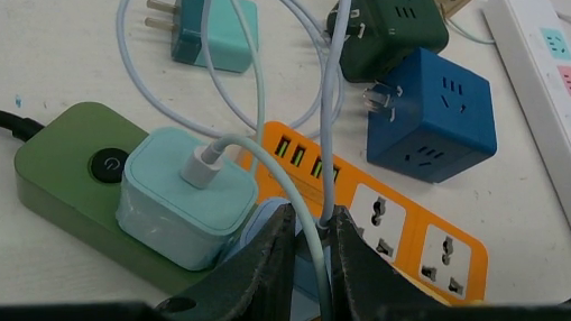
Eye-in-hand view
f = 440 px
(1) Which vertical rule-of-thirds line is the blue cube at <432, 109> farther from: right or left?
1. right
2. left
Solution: 2
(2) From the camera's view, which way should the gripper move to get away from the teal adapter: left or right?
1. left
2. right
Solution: 2
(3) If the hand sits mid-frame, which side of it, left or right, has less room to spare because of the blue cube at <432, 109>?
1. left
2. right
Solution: 2
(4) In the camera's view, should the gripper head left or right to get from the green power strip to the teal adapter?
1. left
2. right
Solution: 2
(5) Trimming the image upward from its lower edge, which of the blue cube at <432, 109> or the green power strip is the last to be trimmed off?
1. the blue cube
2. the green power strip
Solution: 1
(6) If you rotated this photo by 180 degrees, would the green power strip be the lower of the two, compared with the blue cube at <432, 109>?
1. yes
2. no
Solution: 2
